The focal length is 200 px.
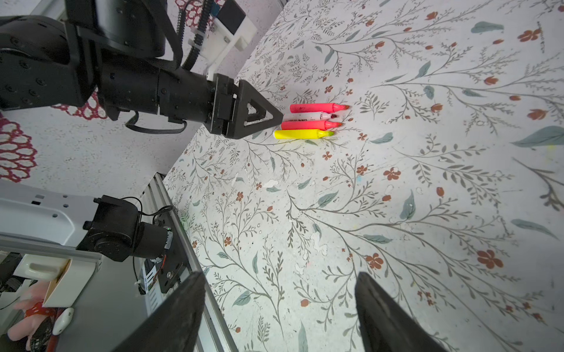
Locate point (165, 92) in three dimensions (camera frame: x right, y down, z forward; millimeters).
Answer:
(-127, -81, 217)

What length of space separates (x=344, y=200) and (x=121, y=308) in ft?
1.762

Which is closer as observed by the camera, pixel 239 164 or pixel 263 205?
pixel 263 205

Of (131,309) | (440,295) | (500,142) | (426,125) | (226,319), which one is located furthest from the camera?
(131,309)

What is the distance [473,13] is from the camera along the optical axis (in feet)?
0.867

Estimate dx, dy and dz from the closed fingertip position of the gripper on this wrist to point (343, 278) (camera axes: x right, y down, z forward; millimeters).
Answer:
(71, 60, 123)

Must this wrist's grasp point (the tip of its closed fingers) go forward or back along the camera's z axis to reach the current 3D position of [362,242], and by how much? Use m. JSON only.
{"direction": "forward", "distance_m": 0.127}

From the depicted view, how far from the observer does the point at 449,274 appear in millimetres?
172

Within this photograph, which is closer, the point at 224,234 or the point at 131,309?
the point at 224,234

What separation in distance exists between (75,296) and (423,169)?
90.8cm

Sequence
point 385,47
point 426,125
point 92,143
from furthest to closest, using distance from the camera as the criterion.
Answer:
point 92,143 → point 385,47 → point 426,125

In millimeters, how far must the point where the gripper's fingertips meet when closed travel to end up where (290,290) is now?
174

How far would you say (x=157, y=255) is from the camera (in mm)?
397

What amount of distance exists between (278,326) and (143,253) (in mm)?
294

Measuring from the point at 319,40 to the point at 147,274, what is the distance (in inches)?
24.56

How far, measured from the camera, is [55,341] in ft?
1.735

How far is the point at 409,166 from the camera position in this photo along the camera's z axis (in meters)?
0.228

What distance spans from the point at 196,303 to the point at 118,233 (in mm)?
329

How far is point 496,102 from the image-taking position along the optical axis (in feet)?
0.676

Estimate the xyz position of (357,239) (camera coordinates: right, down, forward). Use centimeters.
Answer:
(8.9, 7.4, 22.6)

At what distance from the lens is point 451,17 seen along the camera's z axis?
0.281m

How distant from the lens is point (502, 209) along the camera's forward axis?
171mm

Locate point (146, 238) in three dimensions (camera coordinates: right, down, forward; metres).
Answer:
(-0.256, 0.120, 0.376)

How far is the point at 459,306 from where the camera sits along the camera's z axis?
161 millimetres

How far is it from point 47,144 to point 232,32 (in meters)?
0.591

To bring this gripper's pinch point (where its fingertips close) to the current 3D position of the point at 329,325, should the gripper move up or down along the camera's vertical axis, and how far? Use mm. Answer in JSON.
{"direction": "down", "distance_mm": 101}

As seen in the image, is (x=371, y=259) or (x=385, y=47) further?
(x=385, y=47)
